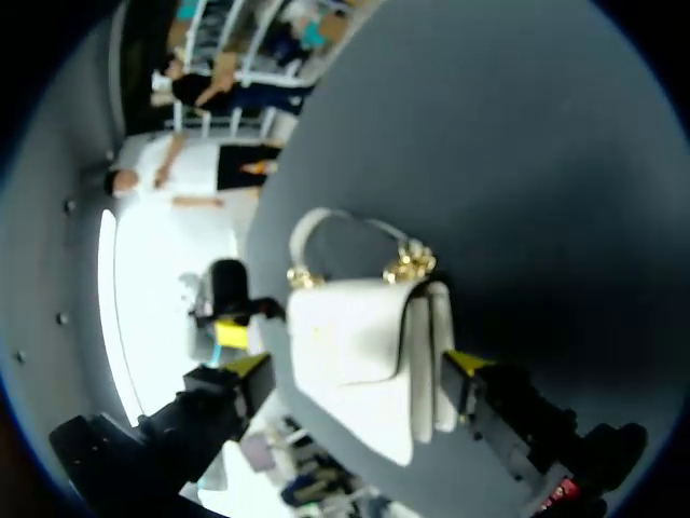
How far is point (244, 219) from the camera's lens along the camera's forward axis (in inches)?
106.43

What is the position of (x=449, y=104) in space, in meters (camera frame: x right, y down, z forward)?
(0.066, -0.115, 0.121)

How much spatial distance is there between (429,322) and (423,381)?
0.04 m

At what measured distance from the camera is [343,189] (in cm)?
23.9

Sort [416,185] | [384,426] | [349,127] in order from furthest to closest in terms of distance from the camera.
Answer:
[349,127]
[416,185]
[384,426]

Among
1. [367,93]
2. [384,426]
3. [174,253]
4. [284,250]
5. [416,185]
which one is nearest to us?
[384,426]

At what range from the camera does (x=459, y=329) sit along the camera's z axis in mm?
143

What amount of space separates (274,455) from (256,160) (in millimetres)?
3153

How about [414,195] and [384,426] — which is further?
[414,195]

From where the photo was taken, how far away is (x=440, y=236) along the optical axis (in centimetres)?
15.0

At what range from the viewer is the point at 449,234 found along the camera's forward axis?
144mm

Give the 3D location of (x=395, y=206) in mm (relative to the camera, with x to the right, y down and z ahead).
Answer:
(33, -50, 181)

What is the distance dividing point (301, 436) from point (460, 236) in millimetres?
2713

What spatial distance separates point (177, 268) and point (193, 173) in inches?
53.72

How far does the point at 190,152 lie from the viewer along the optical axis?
3.961ft

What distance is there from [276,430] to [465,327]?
9.340 ft

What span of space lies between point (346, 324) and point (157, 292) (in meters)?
2.71

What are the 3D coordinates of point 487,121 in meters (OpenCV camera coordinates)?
(0.082, -0.091, 0.103)

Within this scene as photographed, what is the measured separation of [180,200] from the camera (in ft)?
4.45

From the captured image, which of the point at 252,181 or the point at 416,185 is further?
the point at 252,181

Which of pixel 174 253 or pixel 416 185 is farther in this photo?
pixel 174 253

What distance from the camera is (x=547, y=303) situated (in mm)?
92

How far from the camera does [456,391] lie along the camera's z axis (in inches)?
3.51
